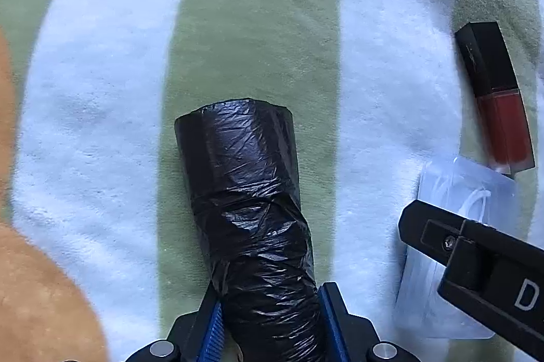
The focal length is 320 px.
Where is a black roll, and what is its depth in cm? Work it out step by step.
Position in the image: (237, 150)
Edge pixels: (220, 296), (313, 278)
Size in pixels = √((313 − 220)² + (296 − 278)²) = 95 px
Actual size ≈ 3.2 cm
Distance from the camera = focal length × actual size ÷ size in pixels = 320 × 3.2 ÷ 95 = 10.8 cm
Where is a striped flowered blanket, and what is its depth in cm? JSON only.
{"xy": [44, 34], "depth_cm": 10.1}
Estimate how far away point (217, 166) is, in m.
0.100
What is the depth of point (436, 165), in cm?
13.7
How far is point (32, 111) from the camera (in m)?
0.102
